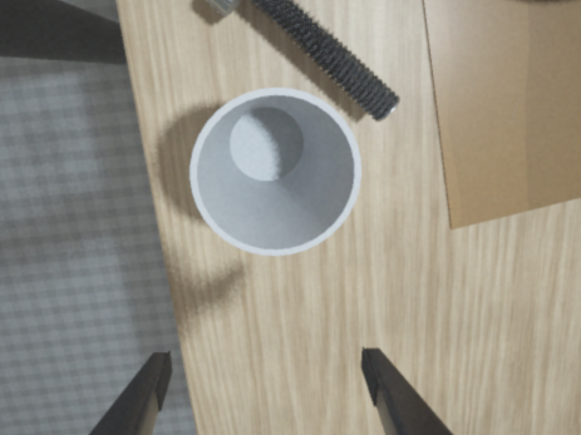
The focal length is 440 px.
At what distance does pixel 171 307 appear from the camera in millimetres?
1233

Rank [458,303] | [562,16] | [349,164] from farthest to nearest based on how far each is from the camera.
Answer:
[458,303] → [562,16] → [349,164]

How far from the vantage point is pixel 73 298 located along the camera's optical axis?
1.196 metres

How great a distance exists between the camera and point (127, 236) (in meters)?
1.154

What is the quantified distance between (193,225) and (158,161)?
4.9cm

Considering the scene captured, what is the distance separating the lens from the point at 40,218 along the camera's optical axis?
3.658ft

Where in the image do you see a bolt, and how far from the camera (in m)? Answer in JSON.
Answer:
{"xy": [316, 47], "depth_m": 0.239}

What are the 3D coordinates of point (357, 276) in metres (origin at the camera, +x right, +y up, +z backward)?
(0.048, -0.043, -0.322)

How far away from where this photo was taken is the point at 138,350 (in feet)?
4.157

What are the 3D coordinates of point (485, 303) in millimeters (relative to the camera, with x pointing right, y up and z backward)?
(147, -66, -340)

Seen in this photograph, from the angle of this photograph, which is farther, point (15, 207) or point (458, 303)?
point (15, 207)

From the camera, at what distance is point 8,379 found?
1.256 metres

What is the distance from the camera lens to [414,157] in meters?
0.298

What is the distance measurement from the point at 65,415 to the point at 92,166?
0.804 metres

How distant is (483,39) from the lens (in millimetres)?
276

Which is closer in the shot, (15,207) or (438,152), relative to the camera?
(438,152)

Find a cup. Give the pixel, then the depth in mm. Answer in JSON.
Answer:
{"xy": [275, 171], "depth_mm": 288}

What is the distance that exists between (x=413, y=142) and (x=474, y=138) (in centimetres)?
4.0

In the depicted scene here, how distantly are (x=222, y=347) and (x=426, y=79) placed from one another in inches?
9.35
